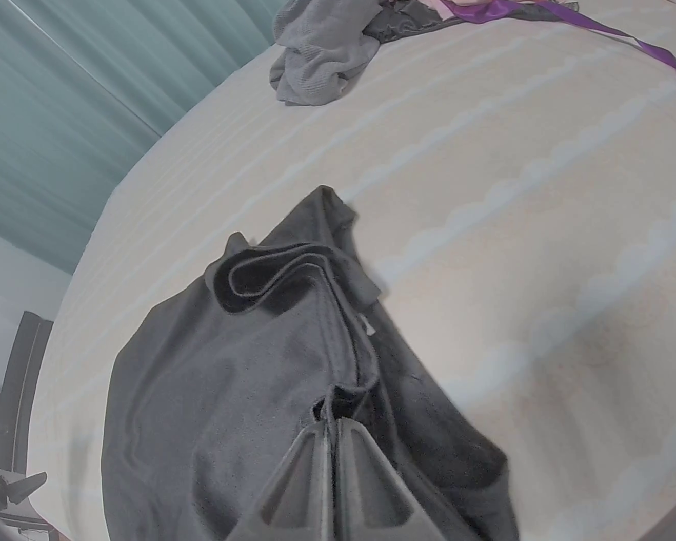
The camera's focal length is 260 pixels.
Input: Say which is nearer to the lens: the spot at (x=445, y=493) or the spot at (x=120, y=395).
Output: The spot at (x=445, y=493), I think.
Input: In terms of depth, which comes first from the camera: the spot at (x=91, y=191) or the spot at (x=469, y=470)?
Output: The spot at (x=469, y=470).
Input: What depth does the camera see the spot at (x=314, y=101) at?
Output: Estimated at 29.5 cm.
Input: At what distance from the camera does the spot at (x=302, y=327) appear?
Output: Looks like 13.8 cm.
Input: Guess how far the spot at (x=527, y=112) is from the lens.
Output: About 15.7 cm from the camera.
Input: Kindly provide the distance between the spot at (x=314, y=101) and the spot at (x=469, y=470).
Output: Just about 36.3 cm.
Input: How far is the spot at (x=527, y=112) from the spot at (x=91, y=191)?
Output: Somewhere around 216.8 cm.
